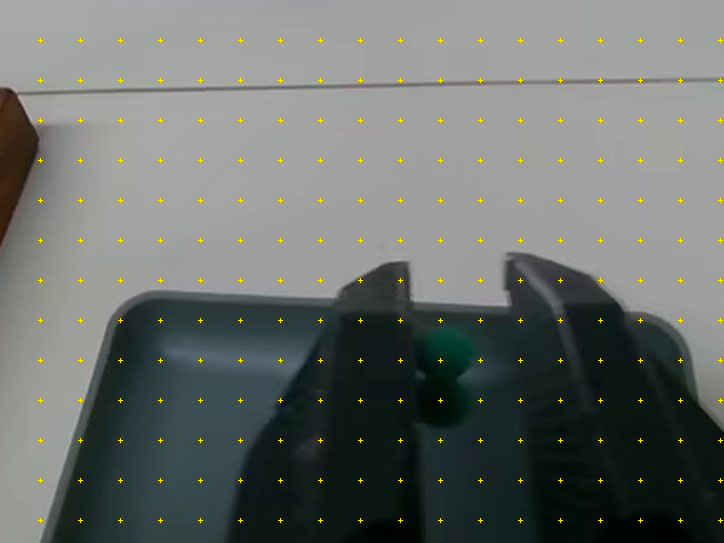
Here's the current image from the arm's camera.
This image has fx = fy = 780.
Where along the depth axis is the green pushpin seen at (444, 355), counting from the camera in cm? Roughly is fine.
9
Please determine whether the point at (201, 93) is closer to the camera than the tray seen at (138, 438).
No.
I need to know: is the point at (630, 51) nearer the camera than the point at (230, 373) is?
No.
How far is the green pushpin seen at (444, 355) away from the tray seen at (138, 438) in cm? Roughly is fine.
6
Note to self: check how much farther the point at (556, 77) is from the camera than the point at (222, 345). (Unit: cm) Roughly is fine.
5
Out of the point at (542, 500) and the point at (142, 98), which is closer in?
point at (542, 500)
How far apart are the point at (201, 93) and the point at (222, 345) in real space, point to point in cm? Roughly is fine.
7
